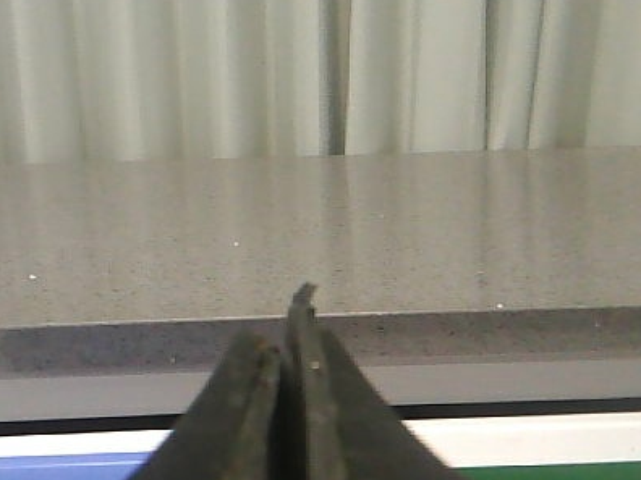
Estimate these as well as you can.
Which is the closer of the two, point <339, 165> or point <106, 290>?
point <106, 290>
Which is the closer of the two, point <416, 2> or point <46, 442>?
point <46, 442>
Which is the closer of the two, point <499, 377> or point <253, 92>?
point <499, 377>
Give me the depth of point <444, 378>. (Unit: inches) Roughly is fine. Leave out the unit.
26
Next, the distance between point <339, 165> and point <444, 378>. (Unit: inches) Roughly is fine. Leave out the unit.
23
